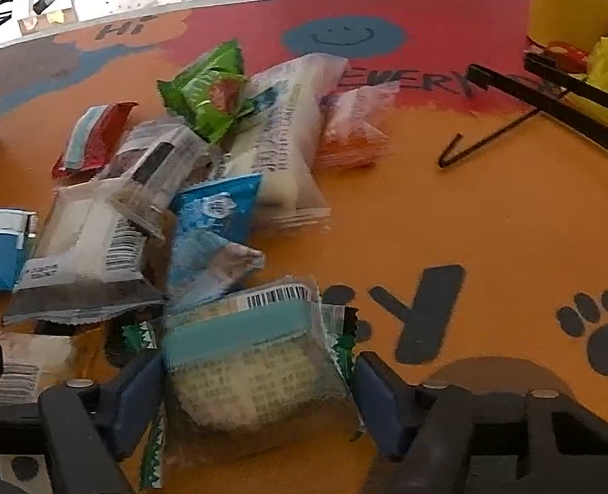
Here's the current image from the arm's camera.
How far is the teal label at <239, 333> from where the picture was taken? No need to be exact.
~13 cm
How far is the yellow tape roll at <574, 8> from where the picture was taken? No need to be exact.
~30 cm
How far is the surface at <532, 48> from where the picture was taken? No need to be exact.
~34 cm
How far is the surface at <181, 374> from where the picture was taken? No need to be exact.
~13 cm
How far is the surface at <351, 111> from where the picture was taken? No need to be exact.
~25 cm
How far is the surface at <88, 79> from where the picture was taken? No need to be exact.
~37 cm
